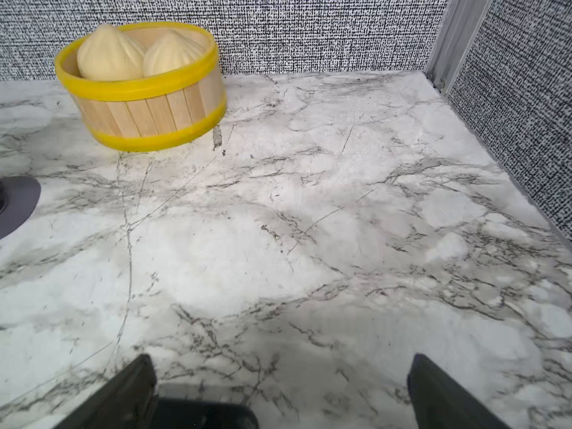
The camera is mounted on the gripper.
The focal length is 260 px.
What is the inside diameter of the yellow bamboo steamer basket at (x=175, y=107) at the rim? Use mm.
150 mm
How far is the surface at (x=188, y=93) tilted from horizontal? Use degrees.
89 deg
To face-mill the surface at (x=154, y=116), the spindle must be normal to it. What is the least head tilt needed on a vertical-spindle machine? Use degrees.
90 deg
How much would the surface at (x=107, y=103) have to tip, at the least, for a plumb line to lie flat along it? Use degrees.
1 deg
